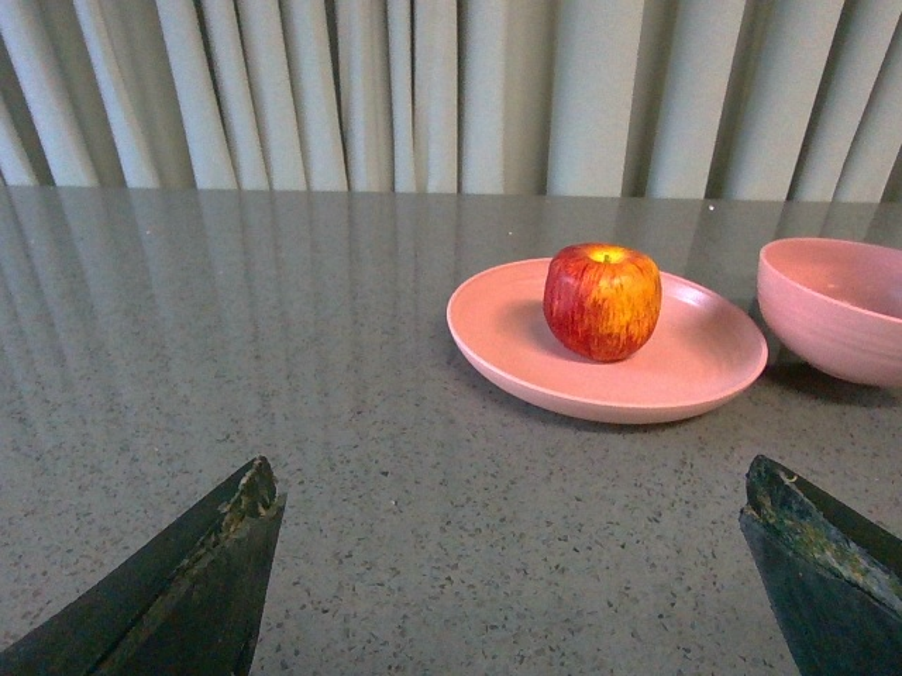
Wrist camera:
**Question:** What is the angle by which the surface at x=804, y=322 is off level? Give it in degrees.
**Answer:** 74

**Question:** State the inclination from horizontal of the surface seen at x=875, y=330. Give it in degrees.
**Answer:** 77

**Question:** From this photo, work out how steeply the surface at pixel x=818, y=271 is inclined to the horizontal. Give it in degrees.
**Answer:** 64

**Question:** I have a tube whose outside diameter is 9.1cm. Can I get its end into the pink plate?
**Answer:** Yes.

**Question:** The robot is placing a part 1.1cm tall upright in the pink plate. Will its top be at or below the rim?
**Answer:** Yes.

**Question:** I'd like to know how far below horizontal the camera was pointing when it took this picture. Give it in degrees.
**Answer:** 29

